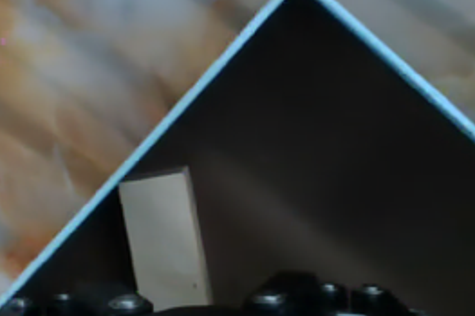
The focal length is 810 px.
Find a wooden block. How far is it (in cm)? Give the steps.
Pixel: (163, 226)
Edge pixels: (131, 249), (199, 236)
Apparent span = √((199 − 131)² + (249 − 236)²) = 69 px
True span ≈ 2.4 cm
Depth = focal length × true span ÷ apparent span = 810 × 2.4 ÷ 69 = 28.2 cm
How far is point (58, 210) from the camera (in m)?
0.303
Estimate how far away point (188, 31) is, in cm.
29.3
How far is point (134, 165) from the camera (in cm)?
29.5
